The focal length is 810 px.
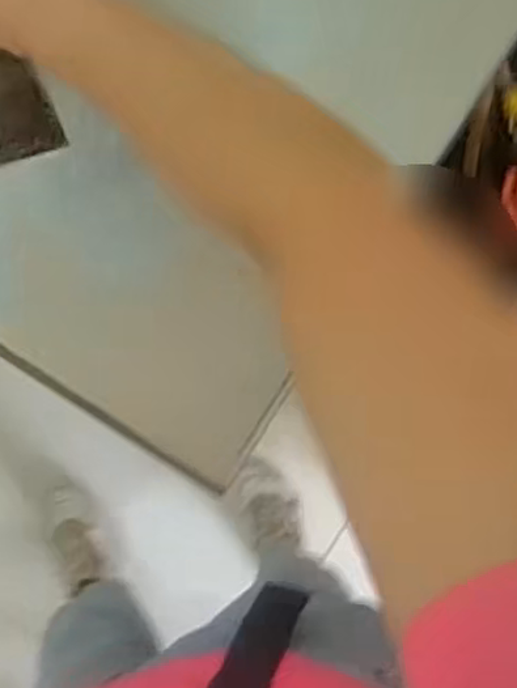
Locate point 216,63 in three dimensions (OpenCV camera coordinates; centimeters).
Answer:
(-2.2, -13.9, 41.3)

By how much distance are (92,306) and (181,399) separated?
0.092 meters

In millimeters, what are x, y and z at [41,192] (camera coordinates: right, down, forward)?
(-150, -104, 556)

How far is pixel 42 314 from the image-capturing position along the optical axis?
1.885 ft

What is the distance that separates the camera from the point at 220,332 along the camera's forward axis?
57.1 cm

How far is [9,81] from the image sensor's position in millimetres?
540

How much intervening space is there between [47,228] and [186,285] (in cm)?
10.5

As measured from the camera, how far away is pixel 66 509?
129.4cm

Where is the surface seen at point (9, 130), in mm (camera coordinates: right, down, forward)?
(-167, -143, 541)

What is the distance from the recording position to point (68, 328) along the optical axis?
578 millimetres

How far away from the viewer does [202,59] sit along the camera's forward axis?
1.363 feet

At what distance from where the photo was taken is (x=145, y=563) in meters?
1.238

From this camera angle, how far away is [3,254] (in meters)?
0.560

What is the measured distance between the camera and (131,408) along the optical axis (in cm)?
58.6
